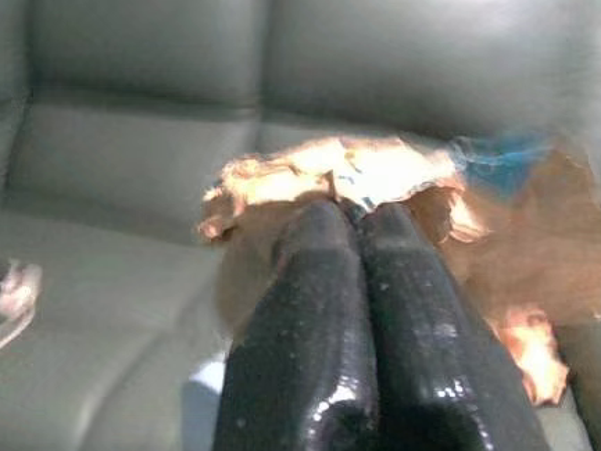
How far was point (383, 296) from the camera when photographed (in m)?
0.07

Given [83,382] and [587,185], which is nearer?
[587,185]

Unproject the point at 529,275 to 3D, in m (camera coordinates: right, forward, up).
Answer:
(0.051, 0.126, -0.011)

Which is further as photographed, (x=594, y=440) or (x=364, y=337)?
(x=594, y=440)

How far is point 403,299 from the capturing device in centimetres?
6.6

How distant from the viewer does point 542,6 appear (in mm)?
898

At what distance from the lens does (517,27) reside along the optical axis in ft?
2.93

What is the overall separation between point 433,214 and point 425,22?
87.1 centimetres

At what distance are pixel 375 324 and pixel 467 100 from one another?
0.92 m

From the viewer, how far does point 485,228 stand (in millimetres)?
123

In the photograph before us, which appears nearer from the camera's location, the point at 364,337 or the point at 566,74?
the point at 364,337

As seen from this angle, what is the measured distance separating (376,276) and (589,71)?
1.03m

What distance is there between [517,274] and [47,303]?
34.92 inches

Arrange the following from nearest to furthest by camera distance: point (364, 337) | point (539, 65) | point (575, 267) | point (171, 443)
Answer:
point (364, 337) < point (575, 267) < point (171, 443) < point (539, 65)

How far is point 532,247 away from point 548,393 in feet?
2.27

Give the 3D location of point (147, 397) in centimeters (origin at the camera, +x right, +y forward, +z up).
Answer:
(-19.4, 72.6, -21.7)

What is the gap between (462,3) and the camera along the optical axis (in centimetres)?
89.9

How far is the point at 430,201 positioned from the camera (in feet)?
0.39

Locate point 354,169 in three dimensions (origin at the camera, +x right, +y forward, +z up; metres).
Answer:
(0.011, 0.113, 0.011)

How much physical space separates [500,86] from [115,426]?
2.465ft

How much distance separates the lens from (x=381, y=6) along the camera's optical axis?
0.92m

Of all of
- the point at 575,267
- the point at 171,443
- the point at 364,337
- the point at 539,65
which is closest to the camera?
the point at 364,337

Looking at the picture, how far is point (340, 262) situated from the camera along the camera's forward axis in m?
0.07
